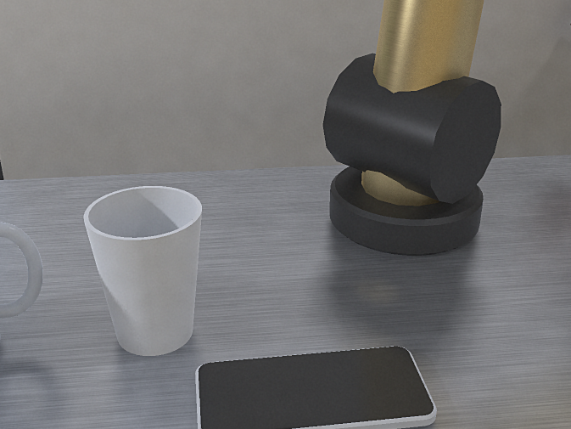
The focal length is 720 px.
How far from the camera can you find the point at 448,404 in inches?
18.03

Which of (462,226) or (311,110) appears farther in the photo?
(311,110)

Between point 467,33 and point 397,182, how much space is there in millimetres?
134

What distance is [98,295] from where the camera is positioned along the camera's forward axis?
0.564 metres

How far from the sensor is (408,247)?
610mm

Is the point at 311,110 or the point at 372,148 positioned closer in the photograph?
the point at 372,148

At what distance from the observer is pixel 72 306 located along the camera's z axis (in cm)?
55.1

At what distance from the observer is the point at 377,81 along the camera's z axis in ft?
1.985

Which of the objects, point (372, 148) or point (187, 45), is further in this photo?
point (187, 45)

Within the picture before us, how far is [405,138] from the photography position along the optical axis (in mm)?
577

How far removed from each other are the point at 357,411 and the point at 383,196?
0.775ft

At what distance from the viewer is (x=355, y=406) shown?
17.50 inches

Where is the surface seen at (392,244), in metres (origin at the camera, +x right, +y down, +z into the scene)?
(0.091, 0.025, 0.612)

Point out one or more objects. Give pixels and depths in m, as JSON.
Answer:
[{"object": "cup", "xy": [148, 265], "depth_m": 0.455}, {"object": "phone", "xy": [310, 396], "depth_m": 0.452}]

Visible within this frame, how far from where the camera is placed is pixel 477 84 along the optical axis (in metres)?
0.576

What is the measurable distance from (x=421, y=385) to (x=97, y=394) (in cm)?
20.7

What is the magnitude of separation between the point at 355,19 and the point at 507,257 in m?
0.379

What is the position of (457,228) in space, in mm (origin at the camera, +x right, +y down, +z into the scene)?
(146, 12, 613)
